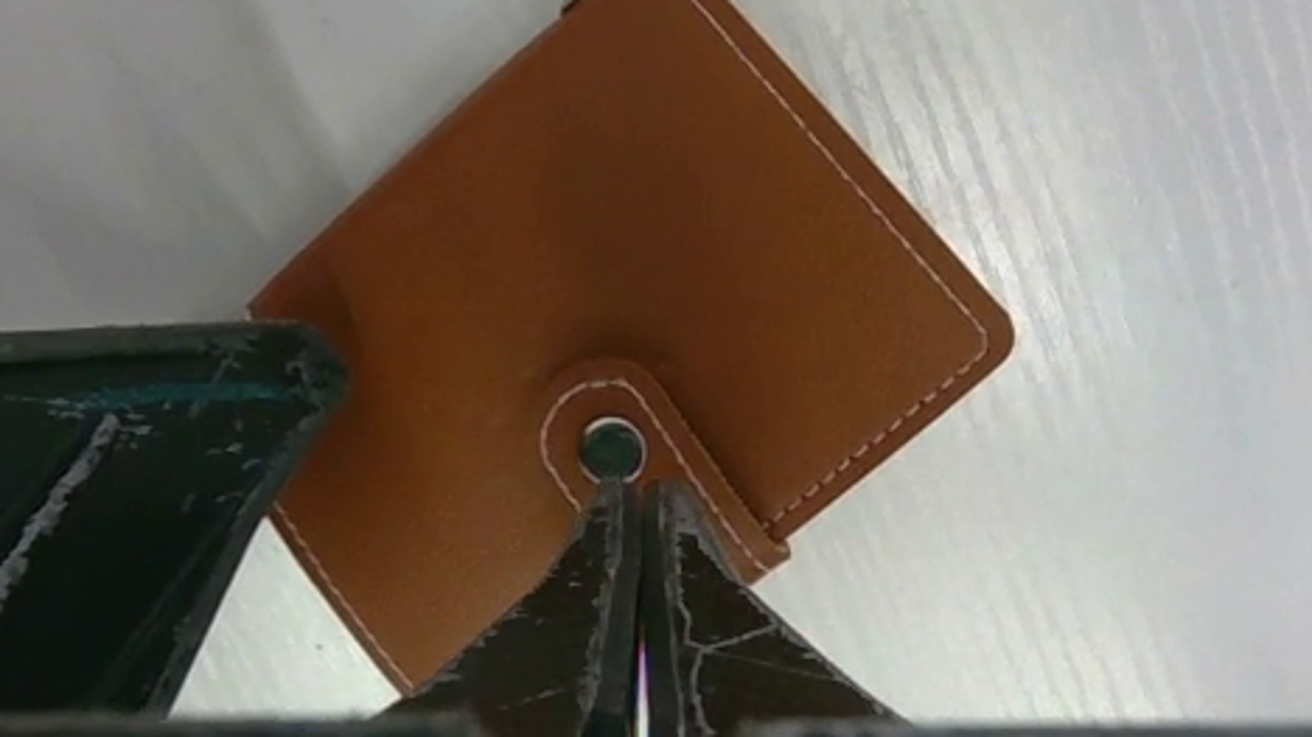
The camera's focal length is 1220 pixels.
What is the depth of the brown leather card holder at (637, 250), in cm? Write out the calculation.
Real size ≈ 10.4 cm
Edge pixels: (329, 594), (841, 132)
Size in pixels = √((841 − 329)² + (594 − 132)²) = 690 px
Depth = focal length × real size ÷ size in pixels = 1220 × 10.4 ÷ 690 = 18.4 cm
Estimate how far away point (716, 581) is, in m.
0.107
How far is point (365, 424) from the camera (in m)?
0.184
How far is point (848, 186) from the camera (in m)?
0.167
